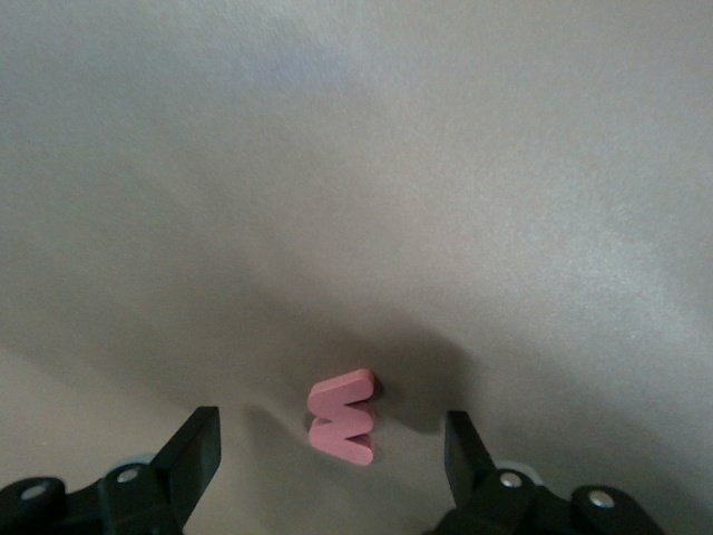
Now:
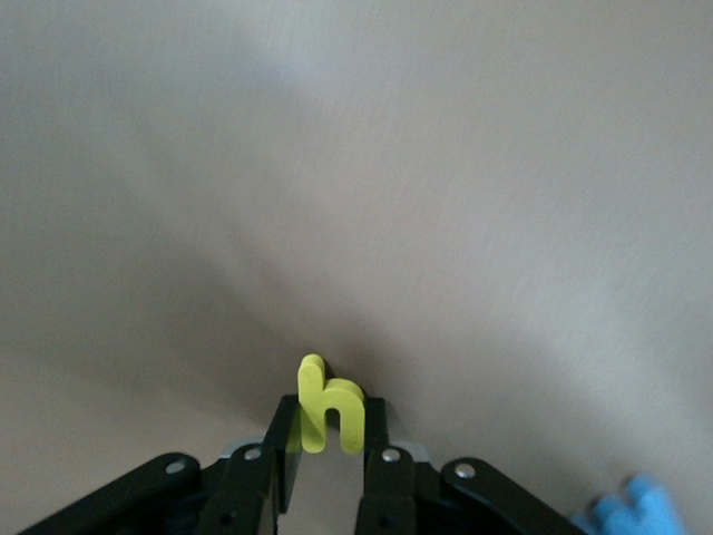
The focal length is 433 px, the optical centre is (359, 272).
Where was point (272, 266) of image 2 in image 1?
[61, 377]
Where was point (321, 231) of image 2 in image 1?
[94, 343]
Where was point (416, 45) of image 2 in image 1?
[132, 171]
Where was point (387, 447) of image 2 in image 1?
on the gripper
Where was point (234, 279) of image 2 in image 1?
[33, 390]
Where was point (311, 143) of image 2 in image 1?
[65, 269]
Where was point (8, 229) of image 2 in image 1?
out of view
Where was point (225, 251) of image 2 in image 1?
[19, 368]
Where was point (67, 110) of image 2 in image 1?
out of view
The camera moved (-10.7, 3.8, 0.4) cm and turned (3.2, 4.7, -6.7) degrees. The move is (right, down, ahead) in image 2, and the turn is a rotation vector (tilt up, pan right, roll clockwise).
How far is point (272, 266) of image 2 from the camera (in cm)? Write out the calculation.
Match in image 1: (61, 377)
Lens distortion: small
Corrected for the turn = (61, 377) rotated by (-3.2, -4.7, 6.7) degrees = (-12, 370)
Shift in x = -12 - 272 = -284 px
Pixels from centre = -12 - 359 = -371 px
Depth = (focal length × move right - pixels from centre × move ahead) / shift = (433 × (-10.7) - (-371) × 0.4) / (-284) = (-4633.1 - (-148.4)) / (-284) = -4484.7 / (-284) = 15.8 cm
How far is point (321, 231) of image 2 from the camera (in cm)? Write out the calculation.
Match in image 1: (94, 343)
Lens distortion: small
Corrected for the turn = (94, 343) rotated by (-3.2, -4.7, 6.7) degrees = (31, 337)
Shift in x = 31 - 321 = -290 px
Pixels from centre = 31 - 359 = -328 px
Depth = (focal length × move right - pixels from centre × move ahead) / shift = (433 × (-10.7) - (-328) × 0.4) / (-290) = (-4633.1 - (-131.2)) / (-290) = -4501.9 / (-290) = 15.5 cm
